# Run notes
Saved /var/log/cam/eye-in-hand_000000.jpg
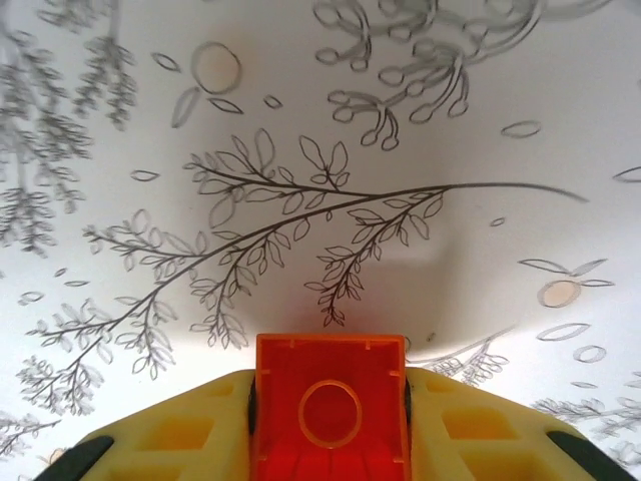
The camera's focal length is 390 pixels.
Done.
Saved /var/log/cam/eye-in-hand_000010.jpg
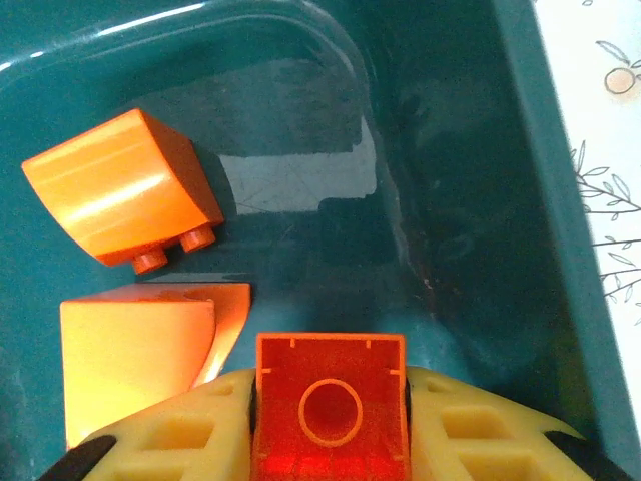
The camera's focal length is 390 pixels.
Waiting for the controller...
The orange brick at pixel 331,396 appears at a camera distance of 3.2 inches.
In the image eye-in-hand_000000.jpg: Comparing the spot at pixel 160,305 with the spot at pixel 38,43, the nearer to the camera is the spot at pixel 38,43.
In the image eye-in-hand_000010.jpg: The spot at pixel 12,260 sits 4.8 inches from the camera.
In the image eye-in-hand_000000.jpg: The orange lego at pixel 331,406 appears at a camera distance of 3.4 inches.
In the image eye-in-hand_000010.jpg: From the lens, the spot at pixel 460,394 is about 3.0 inches away.
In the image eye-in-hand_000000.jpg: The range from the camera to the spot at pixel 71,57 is 2.9 inches.
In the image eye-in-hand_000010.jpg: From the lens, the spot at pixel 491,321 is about 3.8 inches away.
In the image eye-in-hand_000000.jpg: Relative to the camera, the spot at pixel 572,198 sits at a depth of 3.2 inches.
